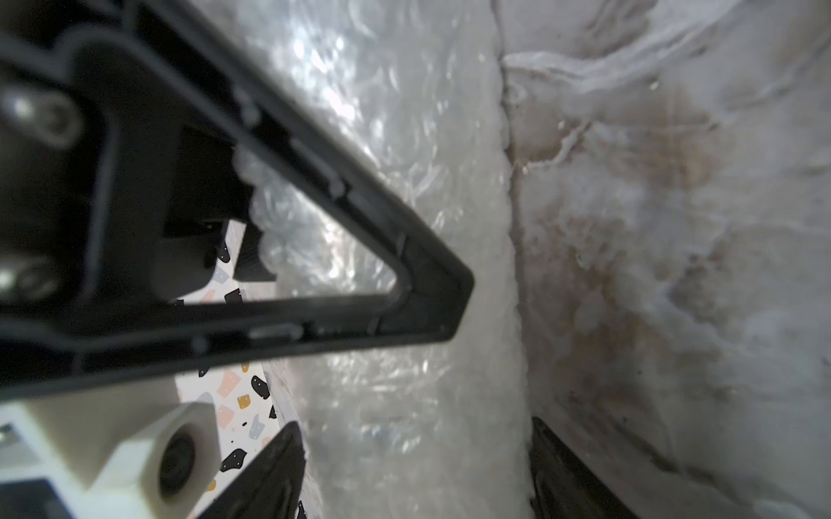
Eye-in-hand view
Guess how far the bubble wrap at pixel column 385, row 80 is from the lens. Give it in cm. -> 5.7
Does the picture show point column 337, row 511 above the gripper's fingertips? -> no
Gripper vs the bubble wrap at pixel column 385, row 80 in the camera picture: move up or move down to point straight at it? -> up
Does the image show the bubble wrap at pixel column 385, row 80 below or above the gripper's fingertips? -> above
